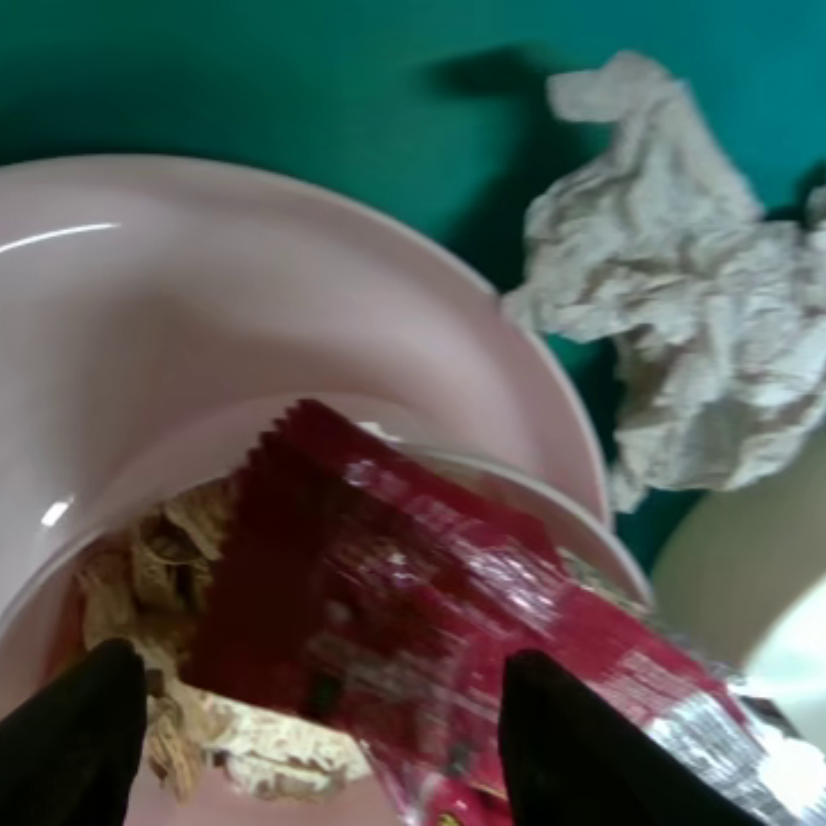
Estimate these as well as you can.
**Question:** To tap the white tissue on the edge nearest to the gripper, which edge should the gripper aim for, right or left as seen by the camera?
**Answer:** left

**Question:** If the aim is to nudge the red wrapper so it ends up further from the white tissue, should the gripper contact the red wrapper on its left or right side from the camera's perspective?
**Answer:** right

